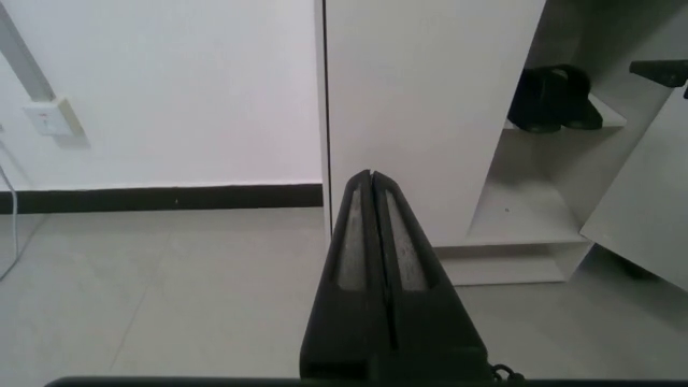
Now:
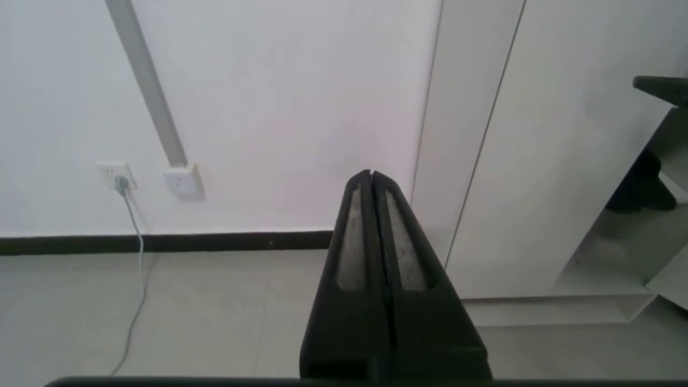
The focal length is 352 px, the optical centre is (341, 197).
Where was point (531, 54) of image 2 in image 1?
out of view
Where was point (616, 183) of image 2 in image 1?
[513, 75]
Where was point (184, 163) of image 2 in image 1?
[50, 97]
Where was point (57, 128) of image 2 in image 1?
out of view
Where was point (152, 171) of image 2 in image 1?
[15, 109]
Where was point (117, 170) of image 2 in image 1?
out of view
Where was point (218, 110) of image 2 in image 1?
[75, 28]
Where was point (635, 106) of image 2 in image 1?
out of view
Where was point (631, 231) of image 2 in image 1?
[570, 172]
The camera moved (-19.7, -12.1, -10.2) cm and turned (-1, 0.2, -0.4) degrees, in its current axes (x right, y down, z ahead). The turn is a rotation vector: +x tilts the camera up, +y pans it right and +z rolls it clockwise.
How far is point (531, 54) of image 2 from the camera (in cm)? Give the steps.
In image 1: out of view, so can't triangulate
Depth: about 36.5 cm
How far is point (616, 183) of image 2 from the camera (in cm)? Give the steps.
In image 1: (513, 75)
Lens distortion: small
Corrected for the turn = (513, 75) rotated by (1, -0.2, 0.4) degrees = (513, 69)
Disparity in y = 69 - 183 = -114 px
Pixels from centre = 69 - 197 = -128 px
Depth = (focal length * move down - pixels from centre * move ahead) / disparity = (352 * (-12.1) - (-128) * (-10.2)) / (-114) = (-4259.2 - 1305.6) / (-114) = -5564.8 / (-114) = 48.8 cm
